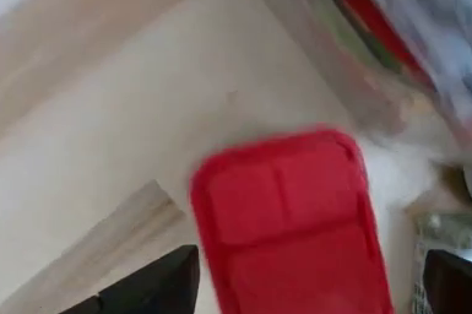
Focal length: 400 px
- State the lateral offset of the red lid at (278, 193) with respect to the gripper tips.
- left by 10 mm
